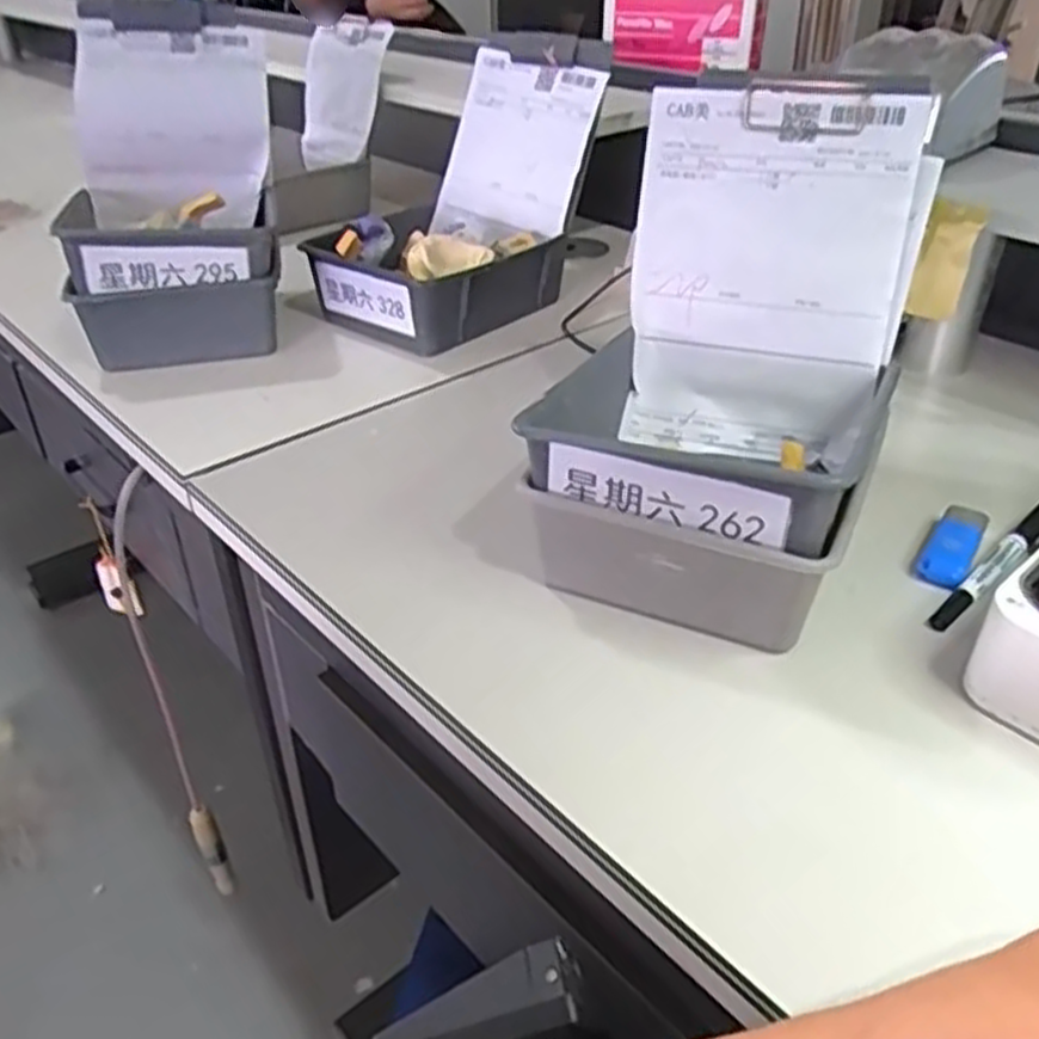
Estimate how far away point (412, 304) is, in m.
0.719
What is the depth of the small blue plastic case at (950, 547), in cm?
49.5
